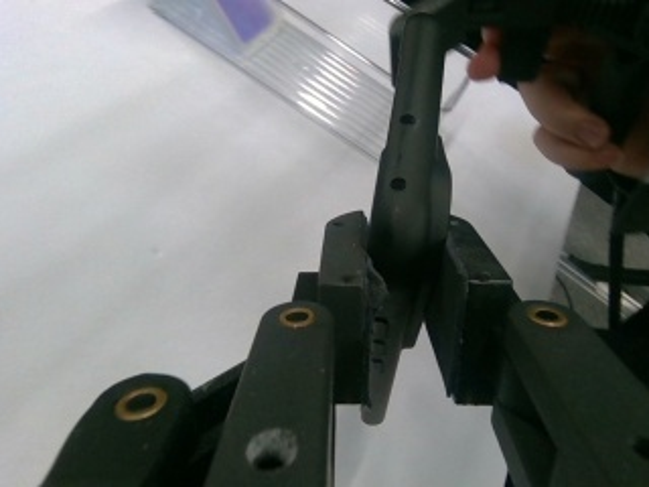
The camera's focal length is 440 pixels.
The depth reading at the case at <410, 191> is 9.2cm.
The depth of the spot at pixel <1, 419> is 20.2cm.
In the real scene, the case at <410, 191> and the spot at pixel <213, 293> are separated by 19.2cm, point to point.
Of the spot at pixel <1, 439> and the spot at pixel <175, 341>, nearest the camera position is the spot at pixel <1, 439>.
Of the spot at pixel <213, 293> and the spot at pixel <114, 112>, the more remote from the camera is the spot at pixel <114, 112>.
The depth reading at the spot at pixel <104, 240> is 25.7cm.
